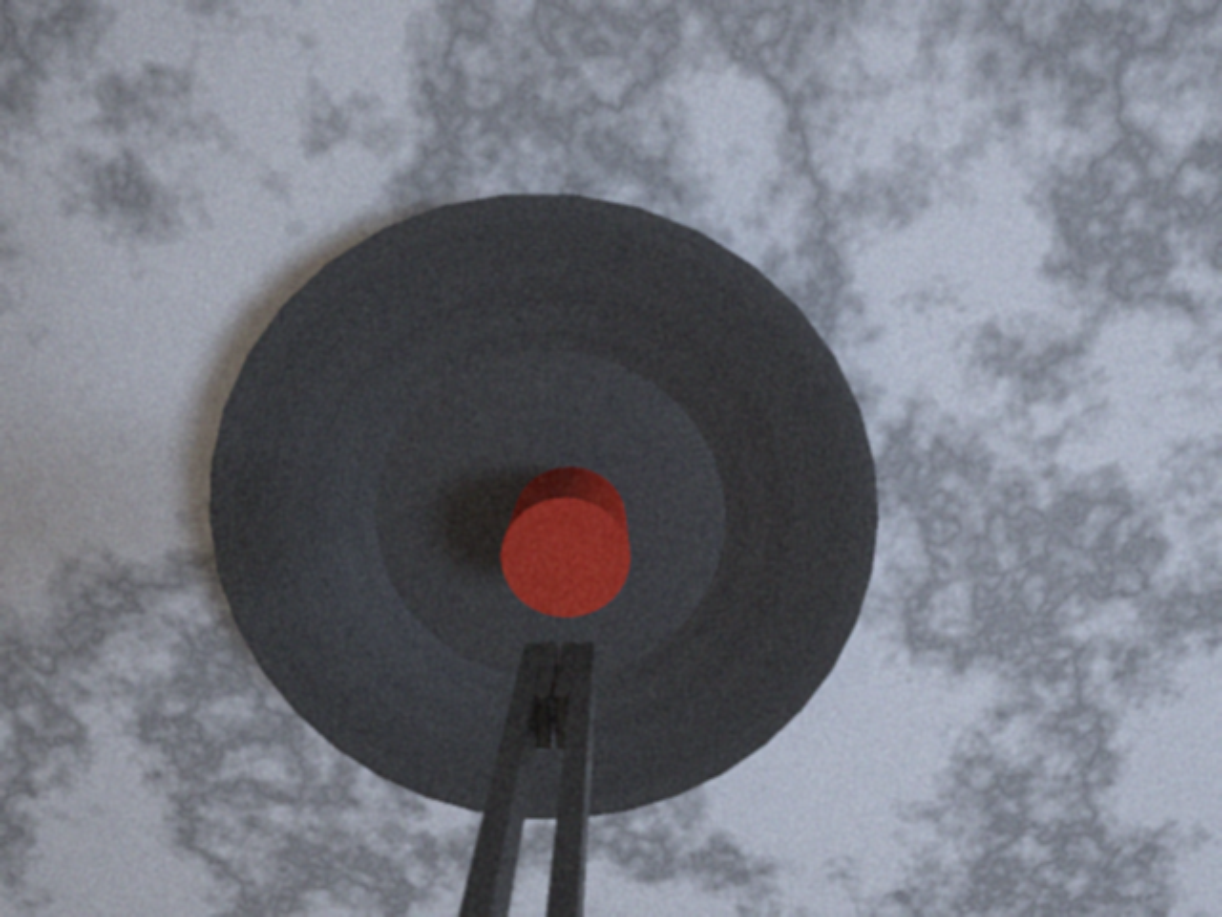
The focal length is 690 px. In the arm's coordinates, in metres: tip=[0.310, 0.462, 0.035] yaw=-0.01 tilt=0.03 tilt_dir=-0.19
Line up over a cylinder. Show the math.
Cylinder: at (568, 543)
Where the gripper would land: (574, 519)
Offset right in the image ≈ -0.002 m
Offset up in the image ≈ -0.006 m
Image right, in the arm's axes = (cos(yaw), sin(yaw)) = (cos(-0.01), sin(-0.01)) = (1.000, -0.010)
Image up, in the arm's axes = (-sin(yaw), cos(yaw)) = (0.010, 1.000)
Move = offset right × image right + offset up × image up = -0.002 × (1.000, -0.010) + (-0.006) × (0.010, 1.000) = (-0.002, -0.006) m
Goal = tip + move = (0.310, 0.462) + (-0.002, -0.006) = (0.308, 0.456) m
Distance to move = √((-0.002)² + (-0.006)²) = 0.006 m
Lined up before moving (within 0.02 m)? 0.006 < 0.02, so yes
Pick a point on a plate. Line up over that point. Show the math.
Plate: at (495, 396)
Where the gripper would land: (574, 519)
Offset right in the image ≈ -0.023 m
Offset up in the image ≈ 0.028 m
Image right, in the arm's axes = (cos(yaw), sin(yaw)) = (cos(-0.01), sin(-0.01)) = (1.000, -0.010)
Image up, in the arm's axes = (-sin(yaw), cos(yaw)) = (0.010, 1.000)
Move = offset right × image right + offset up × image up = -0.023 × (1.000, -0.010) + 0.028 × (0.010, 1.000) = (-0.023, 0.028) m
Goal = tip + move = (0.310, 0.462) + (-0.023, 0.028) = (0.287, 0.490) m
Distance to move = √((-0.023)² + 0.028²) = 0.036 m
Lined up before moving (within 0.02 m)? 0.036 ≥ 0.02, so no
